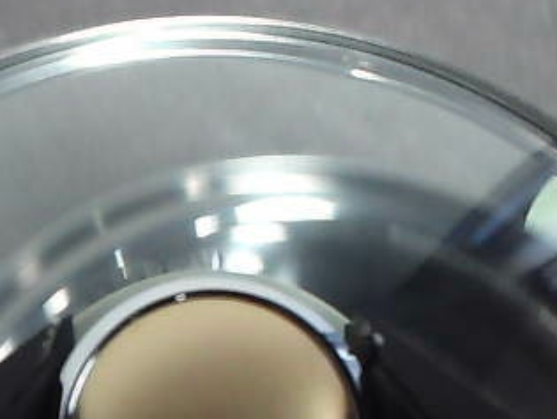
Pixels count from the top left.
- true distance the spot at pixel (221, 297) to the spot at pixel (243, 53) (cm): 8
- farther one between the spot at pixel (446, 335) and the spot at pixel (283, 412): spot at pixel (446, 335)
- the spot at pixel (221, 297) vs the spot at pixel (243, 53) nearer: spot at pixel (221, 297)
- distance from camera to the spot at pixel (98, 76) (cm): 17
